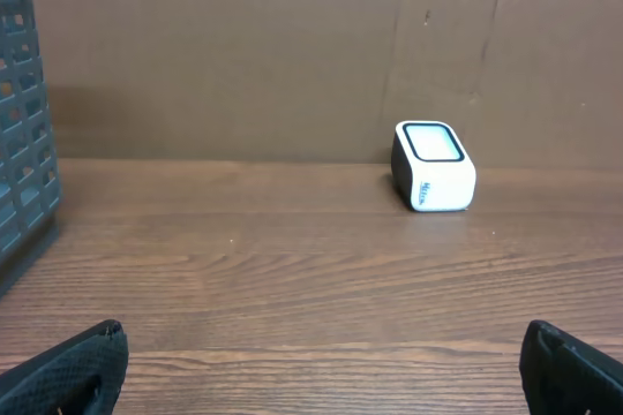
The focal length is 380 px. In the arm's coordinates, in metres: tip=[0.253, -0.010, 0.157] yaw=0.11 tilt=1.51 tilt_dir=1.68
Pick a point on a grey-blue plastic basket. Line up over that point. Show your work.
Grey-blue plastic basket: at (2, 171)
Spot straight below the gripper: below the image
Offset right in the image ≈ -0.250 m
Offset up in the image ≈ 0.209 m
Image right, in the arm's axes = (cos(yaw), sin(yaw)) = (cos(0.11), sin(0.11)) = (0.994, 0.110)
Image up, in the arm's axes = (-sin(yaw), cos(yaw)) = (-0.110, 0.994)
Move = offset right × image right + offset up × image up = -0.250 × (0.994, 0.110) + 0.209 × (-0.110, 0.994) = (-0.271, 0.180) m
New position = tip + move = (0.253, -0.010) + (-0.271, 0.180) = (-0.018, 0.170) m
Length of the move = √((-0.271)² + 0.180²) = 0.325 m
Already lined up (within 0.02 m)? 0.325 ≥ 0.02, so no
